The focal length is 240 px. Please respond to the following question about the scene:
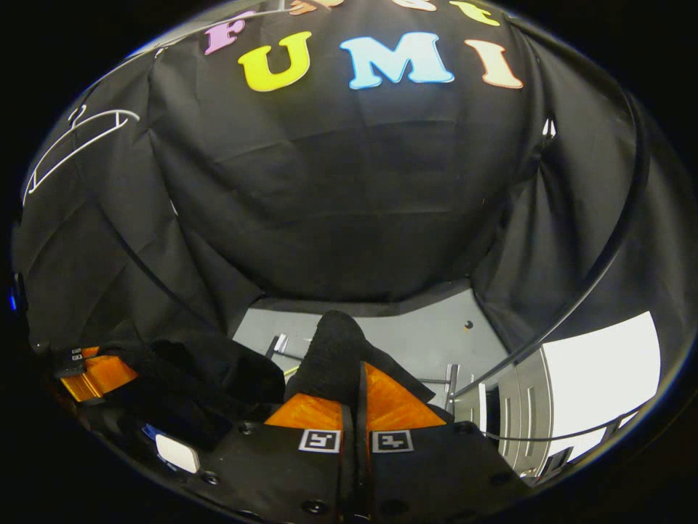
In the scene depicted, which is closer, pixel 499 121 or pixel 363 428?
pixel 363 428

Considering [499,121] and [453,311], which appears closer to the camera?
[499,121]

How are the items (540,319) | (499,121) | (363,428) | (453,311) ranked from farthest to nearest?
(453,311), (540,319), (499,121), (363,428)

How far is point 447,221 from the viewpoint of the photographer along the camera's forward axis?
81.8 centimetres

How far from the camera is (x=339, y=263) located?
0.942 m

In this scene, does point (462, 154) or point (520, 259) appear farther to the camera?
point (520, 259)

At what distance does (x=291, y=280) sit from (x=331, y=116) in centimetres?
76.4

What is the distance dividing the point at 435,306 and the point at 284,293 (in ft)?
2.414

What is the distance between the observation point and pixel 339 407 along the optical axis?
3.51 inches

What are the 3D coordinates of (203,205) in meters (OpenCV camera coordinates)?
(-0.572, -0.253, 0.758)

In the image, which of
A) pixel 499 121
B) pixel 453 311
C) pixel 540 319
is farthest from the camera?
pixel 453 311

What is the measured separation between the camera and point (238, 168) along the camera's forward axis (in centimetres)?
70.7

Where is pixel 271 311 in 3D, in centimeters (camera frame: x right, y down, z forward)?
(-38.2, 27.5, 107.5)

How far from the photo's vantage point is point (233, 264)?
0.970 metres

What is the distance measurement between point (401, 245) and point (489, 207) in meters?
0.413

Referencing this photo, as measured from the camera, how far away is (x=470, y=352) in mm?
849

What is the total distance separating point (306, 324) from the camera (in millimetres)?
1008

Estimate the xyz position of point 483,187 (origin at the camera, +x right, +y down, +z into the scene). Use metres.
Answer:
(0.496, -0.319, 0.721)

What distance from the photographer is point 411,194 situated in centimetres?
76.4

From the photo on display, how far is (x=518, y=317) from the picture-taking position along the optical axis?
827 millimetres

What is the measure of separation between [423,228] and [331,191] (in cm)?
37.3

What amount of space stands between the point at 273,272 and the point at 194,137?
2.402ft

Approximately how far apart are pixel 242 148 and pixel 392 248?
0.712 metres
